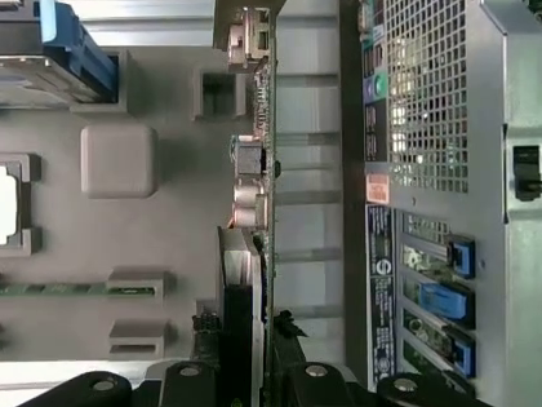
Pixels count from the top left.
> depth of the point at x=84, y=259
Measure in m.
about 0.329 metres
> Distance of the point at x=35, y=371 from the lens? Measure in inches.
about 13.2 inches
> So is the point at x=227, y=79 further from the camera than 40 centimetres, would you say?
no
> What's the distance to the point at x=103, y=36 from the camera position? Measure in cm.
about 32.6 centimetres
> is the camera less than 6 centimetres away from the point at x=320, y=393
no
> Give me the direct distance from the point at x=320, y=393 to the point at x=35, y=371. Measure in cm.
about 30.0 centimetres
